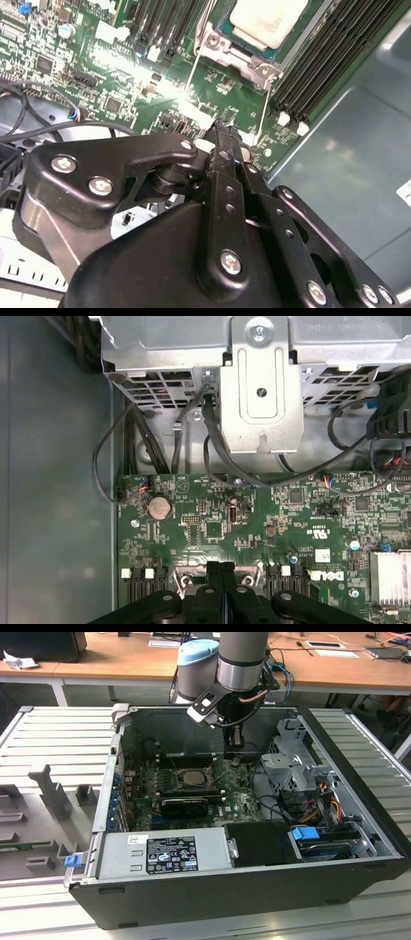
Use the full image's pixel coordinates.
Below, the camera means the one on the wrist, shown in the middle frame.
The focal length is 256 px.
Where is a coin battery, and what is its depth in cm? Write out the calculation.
Location: (159, 506)
Opposite edges: (150, 516), (167, 498)
Apparent span = sqrt((167 - 150)^2 + (516 - 498)^2) = 25 px
Actual span: about 2.2 cm
Distance from the camera = focal length * actual span / apparent span = 256 * 2.2 / 25 = 22.5 cm
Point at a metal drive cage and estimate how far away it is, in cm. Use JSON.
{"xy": [263, 373], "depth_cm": 15.0}
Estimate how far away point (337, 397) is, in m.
0.22
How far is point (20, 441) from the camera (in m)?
0.12
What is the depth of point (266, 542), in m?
0.23
